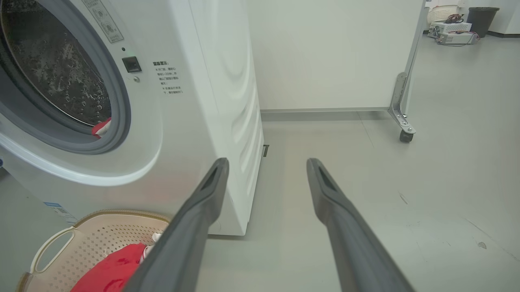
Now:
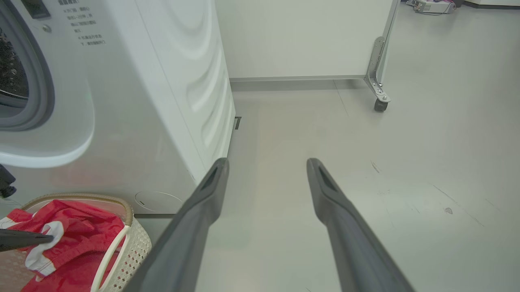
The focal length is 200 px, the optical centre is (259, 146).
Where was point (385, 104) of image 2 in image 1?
[410, 135]
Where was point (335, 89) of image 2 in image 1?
[359, 120]
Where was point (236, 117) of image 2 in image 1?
[264, 145]
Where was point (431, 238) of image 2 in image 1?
[464, 273]
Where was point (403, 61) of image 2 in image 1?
[428, 93]
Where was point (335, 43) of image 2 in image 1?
[358, 79]
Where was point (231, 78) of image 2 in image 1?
[262, 110]
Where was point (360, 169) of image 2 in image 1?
[388, 199]
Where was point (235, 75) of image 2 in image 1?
[267, 107]
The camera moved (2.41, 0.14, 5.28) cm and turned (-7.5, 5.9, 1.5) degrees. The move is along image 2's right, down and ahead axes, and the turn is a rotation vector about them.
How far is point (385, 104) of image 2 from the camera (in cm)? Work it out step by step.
In image 1: (410, 135)
Lens distortion: small
Without the rotation = (410, 135) rotated by (7.5, -5.9, -1.5) degrees = (381, 107)
Parallax in x = 381 − 385 = -4 px, too small to triangulate
Depth ≈ 76.5 cm
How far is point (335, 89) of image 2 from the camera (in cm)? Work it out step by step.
In image 1: (359, 120)
Lens distortion: small
Without the rotation = (359, 120) rotated by (7.5, -5.9, -1.5) degrees = (336, 92)
Parallax in y = 92 − 89 = 3 px, too small to triangulate
Depth ≈ 93.7 cm
